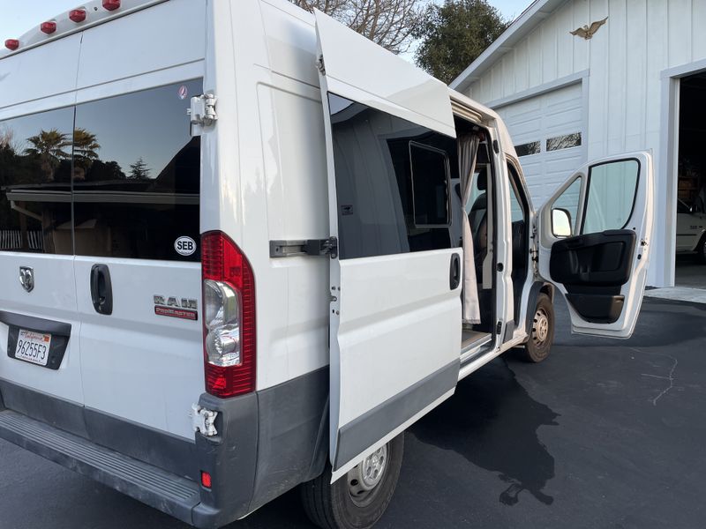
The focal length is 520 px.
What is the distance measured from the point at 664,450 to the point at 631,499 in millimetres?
802

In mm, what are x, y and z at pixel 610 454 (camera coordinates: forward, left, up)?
(3559, -1762, -1302)

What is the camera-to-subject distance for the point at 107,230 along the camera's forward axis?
2357 millimetres

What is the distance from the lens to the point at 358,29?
16219 mm

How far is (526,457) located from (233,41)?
3.11 m

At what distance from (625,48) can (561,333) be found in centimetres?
596

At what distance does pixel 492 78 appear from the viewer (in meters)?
12.1

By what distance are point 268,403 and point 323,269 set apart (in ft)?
2.05

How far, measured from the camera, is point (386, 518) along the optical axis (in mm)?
2842

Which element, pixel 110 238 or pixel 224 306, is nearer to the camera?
pixel 224 306

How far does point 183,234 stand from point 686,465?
3.45 meters

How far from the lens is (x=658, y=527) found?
2742 millimetres

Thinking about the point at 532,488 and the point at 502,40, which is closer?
the point at 532,488

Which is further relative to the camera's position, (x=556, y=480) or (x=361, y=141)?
(x=556, y=480)

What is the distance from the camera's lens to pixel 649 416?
4164mm

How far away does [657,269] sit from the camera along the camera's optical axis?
9.63 metres

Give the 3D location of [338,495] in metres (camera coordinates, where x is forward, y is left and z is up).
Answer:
(2.51, 0.07, -1.12)

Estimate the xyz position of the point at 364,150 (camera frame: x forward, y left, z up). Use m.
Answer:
(2.47, -0.05, 0.54)

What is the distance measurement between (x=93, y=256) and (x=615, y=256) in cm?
399

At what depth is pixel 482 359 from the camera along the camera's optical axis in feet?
13.4

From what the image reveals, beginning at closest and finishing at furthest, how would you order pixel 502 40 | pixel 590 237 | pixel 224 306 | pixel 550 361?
pixel 224 306 < pixel 590 237 < pixel 550 361 < pixel 502 40

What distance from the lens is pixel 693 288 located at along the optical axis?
9.63 m

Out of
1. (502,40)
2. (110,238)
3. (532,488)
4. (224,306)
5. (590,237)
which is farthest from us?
(502,40)
